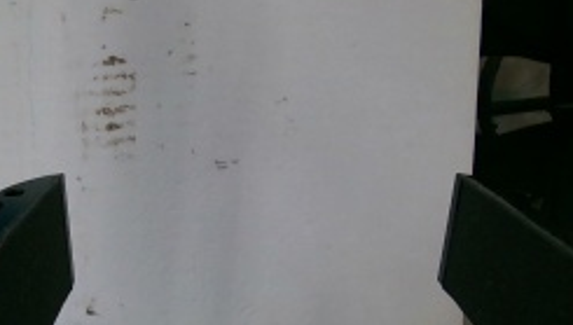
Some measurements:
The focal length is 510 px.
> what is distance of the spot at (x=316, y=291) to the camera
The spot at (x=316, y=291) sits about 348 millimetres away.
> how far apart the spot at (x=274, y=281) and the spot at (x=429, y=206)
About 113 millimetres, straight-line.
> How far away from the viewer does the spot at (x=398, y=157) sit?
Estimated at 346 millimetres.
> Find the depth of the spot at (x=368, y=197).
Estimated at 346 millimetres.
> Estimate depth: the spot at (x=429, y=206).
Somewhere near 347 millimetres.
> Please report the distance between the lens and the spot at (x=466, y=157).
Roughly 346 millimetres from the viewpoint.
